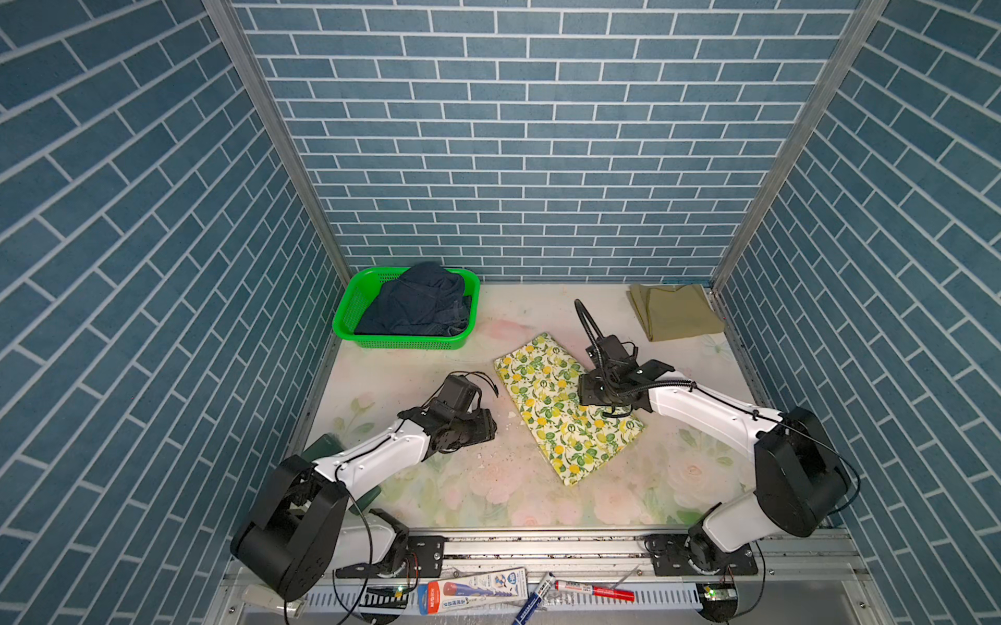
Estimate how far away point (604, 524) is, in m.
0.793
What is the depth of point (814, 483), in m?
0.458
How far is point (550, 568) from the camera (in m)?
0.742
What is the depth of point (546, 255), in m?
1.196
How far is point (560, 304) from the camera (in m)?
1.198
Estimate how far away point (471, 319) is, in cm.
103.3
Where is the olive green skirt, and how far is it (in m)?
(681, 311), 1.154 m
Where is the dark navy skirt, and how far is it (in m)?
(428, 299), 1.109 m
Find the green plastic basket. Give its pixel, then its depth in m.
(359, 285), 1.130 m
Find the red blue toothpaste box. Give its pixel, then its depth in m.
(503, 586), 0.708 m
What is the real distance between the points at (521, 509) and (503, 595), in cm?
15.5
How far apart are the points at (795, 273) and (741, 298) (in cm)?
23.5
